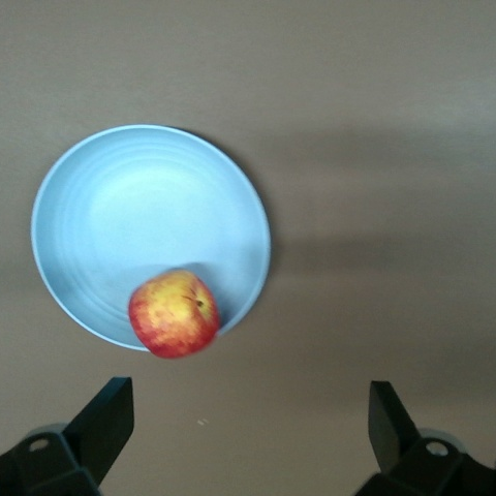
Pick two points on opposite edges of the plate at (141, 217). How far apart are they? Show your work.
True size ≈ 19.8 cm
Edges: (34, 259), (265, 211)
Size in the image = sqrt((265 - 34)^2 + (259 - 211)^2) = 236 px
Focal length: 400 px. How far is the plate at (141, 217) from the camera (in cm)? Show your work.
Depth = focal length * true size / size in the image = 400 * 19.8 / 236 = 33.6 cm
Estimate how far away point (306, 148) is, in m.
0.350
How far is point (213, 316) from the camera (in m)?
0.341
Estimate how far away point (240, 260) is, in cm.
36.4
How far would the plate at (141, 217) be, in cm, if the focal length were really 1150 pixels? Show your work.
Depth = focal length * true size / size in the image = 1150 * 19.8 / 236 = 96.5 cm
